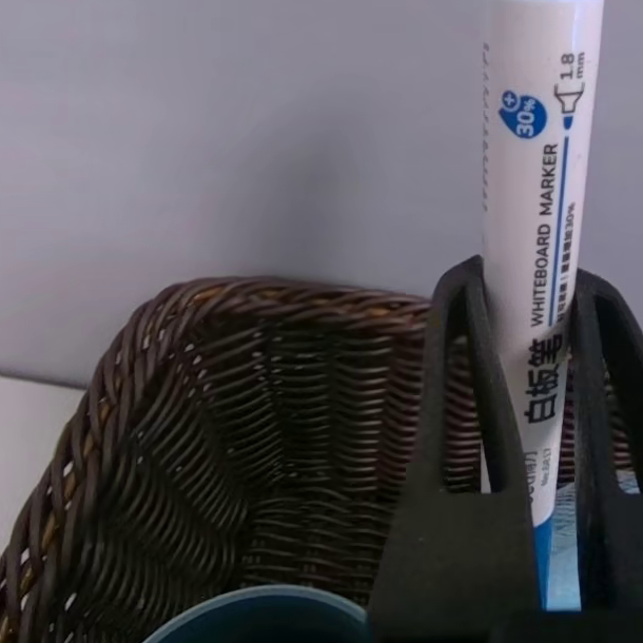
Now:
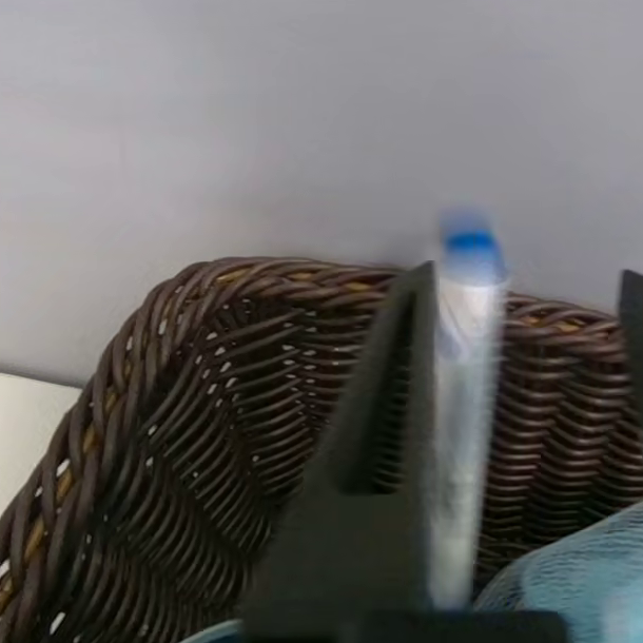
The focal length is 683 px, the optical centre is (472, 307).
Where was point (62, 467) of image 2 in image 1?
[67, 469]
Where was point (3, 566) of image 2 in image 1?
[24, 555]
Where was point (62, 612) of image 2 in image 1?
[74, 592]
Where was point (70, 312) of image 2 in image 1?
[50, 320]
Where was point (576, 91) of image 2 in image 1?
[502, 145]
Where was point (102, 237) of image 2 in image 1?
[83, 257]
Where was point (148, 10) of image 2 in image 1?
[129, 74]
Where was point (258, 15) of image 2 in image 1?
[227, 81]
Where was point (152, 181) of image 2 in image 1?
[131, 211]
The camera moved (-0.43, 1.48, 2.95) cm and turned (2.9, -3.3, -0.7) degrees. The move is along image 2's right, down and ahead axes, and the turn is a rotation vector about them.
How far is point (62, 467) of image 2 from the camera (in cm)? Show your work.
Same point in image 1: (67, 469)
Lens distortion: small
Corrected for the turn = (67, 469) rotated by (-2.9, 3.3, 0.7) degrees = (112, 496)
Disparity in x = 112 - 62 = 50 px
Pixels from centre = 112 - 472 = -360 px
Depth = (focal length * move right - pixels from centre * move ahead) / disparity = (683 * (-0.43) - (-360) * 2.95) / 50 = (-293.69 - (-1062)) / 50 = 768.31 / 50 = 15.4 cm
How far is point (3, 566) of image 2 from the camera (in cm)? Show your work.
Same point in image 1: (24, 555)
Lens distortion: too large to triangulate
Depth: about 14.0 cm
